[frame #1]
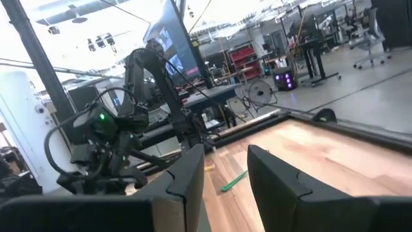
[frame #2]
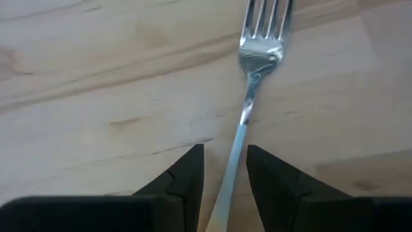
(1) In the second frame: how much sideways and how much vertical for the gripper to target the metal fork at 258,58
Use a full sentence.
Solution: The planar move that aligns the end effector with the metal fork at 258,58 is 1.8 centimetres to the right and 4.6 centimetres up.
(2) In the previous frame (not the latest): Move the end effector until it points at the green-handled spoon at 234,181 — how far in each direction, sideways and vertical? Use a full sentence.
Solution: Getting the TCP in line with the green-handled spoon at 234,181 takes 5.6 centimetres to the right and 26.8 centimetres down.
